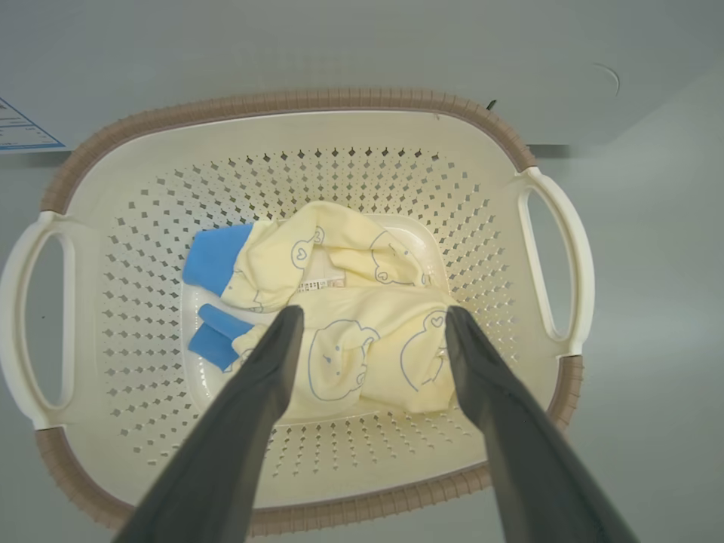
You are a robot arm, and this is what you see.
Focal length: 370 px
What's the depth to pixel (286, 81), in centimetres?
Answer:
25.2 cm.
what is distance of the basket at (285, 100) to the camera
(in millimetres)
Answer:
226 mm.
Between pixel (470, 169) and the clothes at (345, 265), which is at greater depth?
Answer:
The clothes at (345, 265).
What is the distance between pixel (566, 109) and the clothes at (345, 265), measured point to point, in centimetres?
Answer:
23.4 cm.
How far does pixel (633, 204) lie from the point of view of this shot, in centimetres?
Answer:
40.0 cm.
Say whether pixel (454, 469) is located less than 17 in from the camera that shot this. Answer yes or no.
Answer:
Yes.
